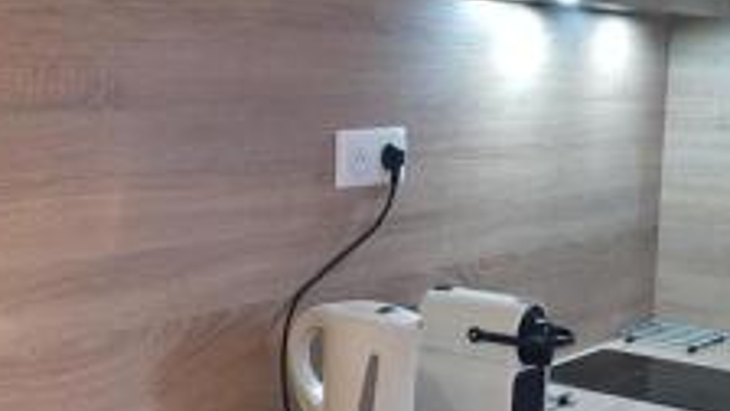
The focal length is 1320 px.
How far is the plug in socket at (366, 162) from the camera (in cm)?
193.3
